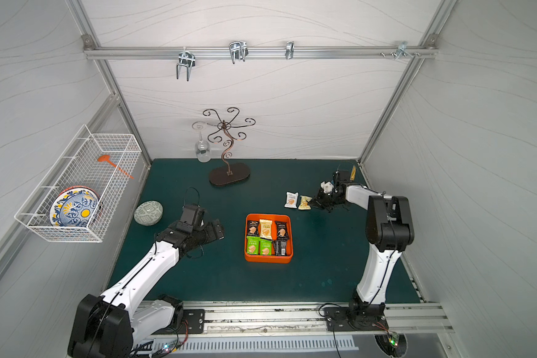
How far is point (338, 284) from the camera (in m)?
0.832
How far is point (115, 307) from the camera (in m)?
0.413
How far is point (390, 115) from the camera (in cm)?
103.4
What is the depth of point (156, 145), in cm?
117.2
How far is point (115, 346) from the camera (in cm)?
39.2
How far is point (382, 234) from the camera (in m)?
0.557
